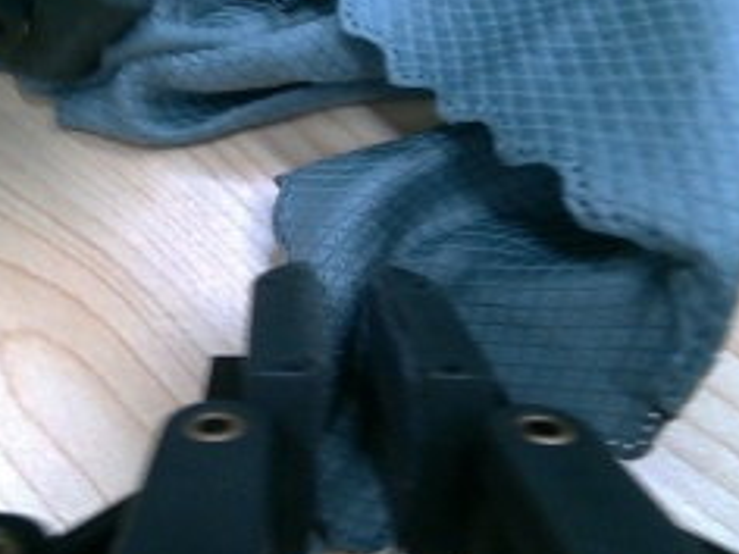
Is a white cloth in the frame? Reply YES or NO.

NO

Give me the depth of the cloth near (590,67). Roughly is fine. Tell me briefly. Don't guess: give NOT_FOUND if it isn't shown.

Close to 3 inches.

Along the viewing direction, how far away is the surface at (245,17)? Roughly is fine. Tell me briefly.

Roughly 5 inches.

If you measured from the camera, would the surface at (117,492) or the surface at (245,114) be closer? Tell me briefly.

the surface at (117,492)

